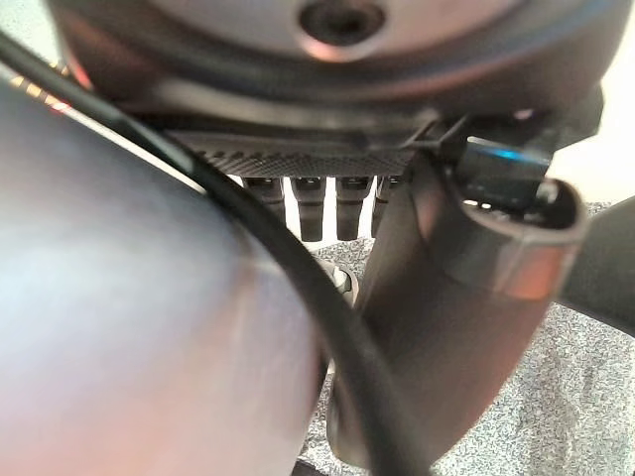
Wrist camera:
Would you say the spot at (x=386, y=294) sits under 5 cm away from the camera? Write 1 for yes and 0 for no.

0

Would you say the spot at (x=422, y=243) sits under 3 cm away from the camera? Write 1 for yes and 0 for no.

0

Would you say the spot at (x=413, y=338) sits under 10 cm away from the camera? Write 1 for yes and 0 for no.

1

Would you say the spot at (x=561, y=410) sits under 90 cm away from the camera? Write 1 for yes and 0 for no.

1

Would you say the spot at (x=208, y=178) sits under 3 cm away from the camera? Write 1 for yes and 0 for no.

0

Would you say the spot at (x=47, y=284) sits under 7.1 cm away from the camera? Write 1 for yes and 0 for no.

1

